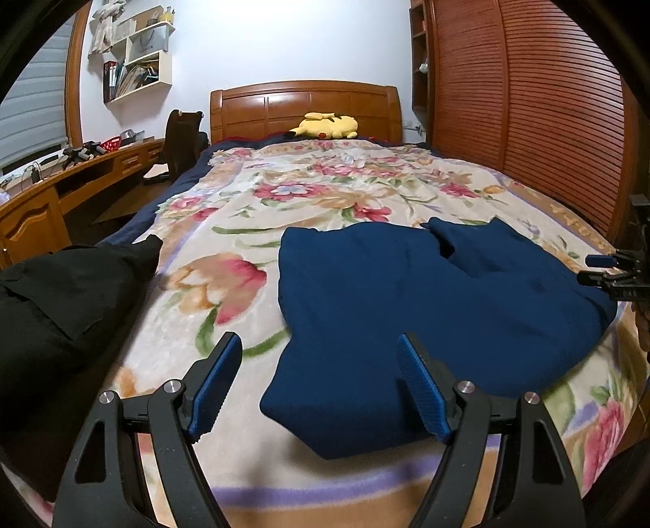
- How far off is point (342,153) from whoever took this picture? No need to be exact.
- Somewhere near 115cm.
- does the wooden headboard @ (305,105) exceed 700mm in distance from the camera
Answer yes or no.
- yes
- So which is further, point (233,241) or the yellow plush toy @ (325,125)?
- It would be the yellow plush toy @ (325,125).
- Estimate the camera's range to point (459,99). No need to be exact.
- Its depth is about 97cm.
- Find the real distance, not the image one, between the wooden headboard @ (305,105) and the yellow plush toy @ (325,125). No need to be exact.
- My estimate is 26cm.
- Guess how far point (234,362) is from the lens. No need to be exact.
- Point (234,362) sits about 10cm away.
